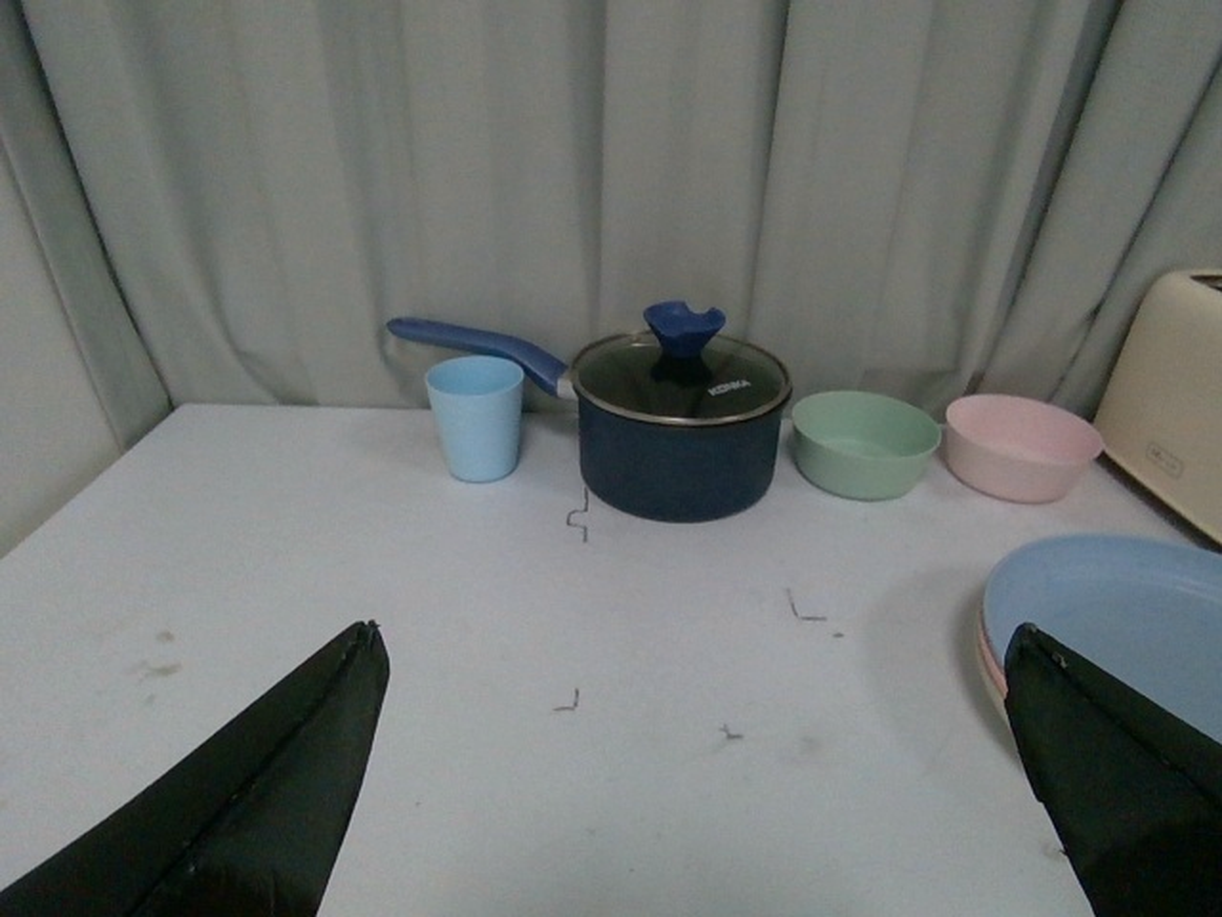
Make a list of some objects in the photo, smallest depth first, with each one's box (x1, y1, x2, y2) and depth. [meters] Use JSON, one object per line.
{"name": "blue plate", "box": [981, 535, 1222, 741], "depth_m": 0.481}
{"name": "light blue cup", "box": [426, 355, 523, 483], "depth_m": 0.569}
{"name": "dark blue saucepan", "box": [388, 302, 792, 522], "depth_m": 0.595}
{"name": "gray curtain", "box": [23, 0, 1222, 413], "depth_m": 0.597}
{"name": "cream toaster", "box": [1094, 269, 1222, 543], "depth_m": 0.597}
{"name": "green bowl", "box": [792, 392, 941, 501], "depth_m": 0.667}
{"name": "pink bowl", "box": [945, 395, 1104, 502], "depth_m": 0.670}

